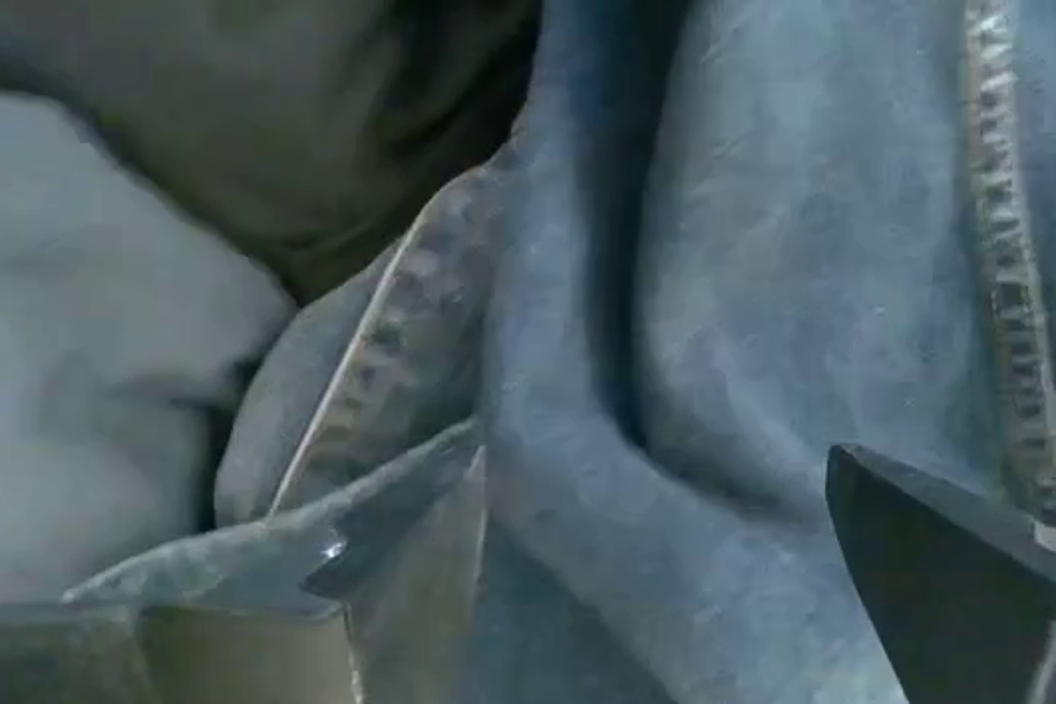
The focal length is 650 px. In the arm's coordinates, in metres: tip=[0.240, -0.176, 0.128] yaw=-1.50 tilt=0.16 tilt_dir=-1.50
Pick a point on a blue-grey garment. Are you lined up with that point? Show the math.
Blue-grey garment: at (830, 211)
Where the gripper would land: (650, 420)
Error right in the picture ≈ 0.045 m
Error up in the picture ≈ 0.037 m
Picture right, in the arm's axes = (cos(yaw), sin(yaw)) = (cos(-1.50), sin(-1.50)) = (0.071, -0.997)
Picture up, in the arm's axes = (-sin(yaw), cos(yaw)) = (0.997, 0.071)
Move = error right * picture right + error up * picture up = 0.045 * (0.071, -0.997) + 0.037 * (0.997, 0.071) = (0.040, -0.042) m
New position = tip + move = (0.240, -0.176) + (0.040, -0.042) = (0.280, -0.218) m
Distance to move = sqrt(0.040^2 + (-0.042)^2) = 0.058 m
Lined up (within 0.02 m)? 0.058 >= 0.02, so no
